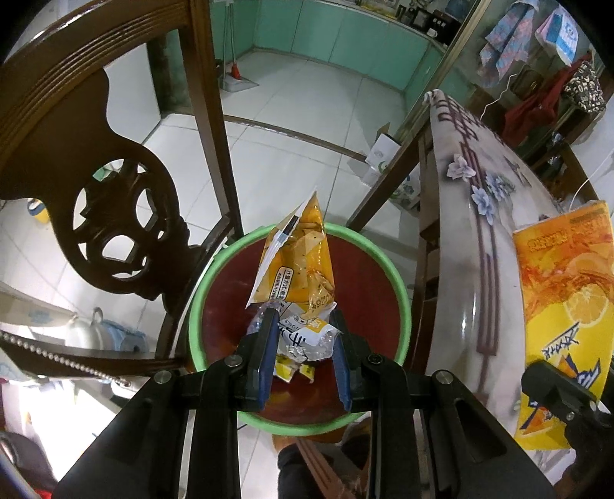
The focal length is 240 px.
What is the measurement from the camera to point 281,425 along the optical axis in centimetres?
18.5

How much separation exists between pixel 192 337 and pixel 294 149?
122.5 centimetres

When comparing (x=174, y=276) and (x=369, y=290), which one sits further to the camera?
(x=174, y=276)

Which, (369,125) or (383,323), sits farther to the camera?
(369,125)

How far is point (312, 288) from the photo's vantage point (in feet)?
0.339

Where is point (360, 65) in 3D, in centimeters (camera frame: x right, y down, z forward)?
(58.4, -188.4, 176.7)

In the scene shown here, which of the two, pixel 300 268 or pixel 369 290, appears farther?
pixel 369 290

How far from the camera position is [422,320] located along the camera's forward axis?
0.289 metres

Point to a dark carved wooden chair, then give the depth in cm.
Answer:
(114, 191), 17.7 cm

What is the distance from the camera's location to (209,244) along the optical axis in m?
0.432

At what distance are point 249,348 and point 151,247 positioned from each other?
25.1 centimetres

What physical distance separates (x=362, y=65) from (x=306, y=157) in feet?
5.153

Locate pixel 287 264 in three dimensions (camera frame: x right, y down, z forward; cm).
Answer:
(-0.7, 0.6, 10.8)

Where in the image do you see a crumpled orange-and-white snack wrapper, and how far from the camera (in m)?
[302,250], 0.105 m

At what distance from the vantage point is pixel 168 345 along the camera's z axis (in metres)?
0.349

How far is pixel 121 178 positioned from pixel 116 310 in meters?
0.875

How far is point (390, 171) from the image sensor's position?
0.689 m

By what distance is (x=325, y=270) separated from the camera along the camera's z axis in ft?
0.340

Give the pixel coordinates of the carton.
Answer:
(564, 307)

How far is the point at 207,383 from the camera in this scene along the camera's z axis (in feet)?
0.214

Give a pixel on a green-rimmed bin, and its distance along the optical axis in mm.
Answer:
[406,318], 248 mm
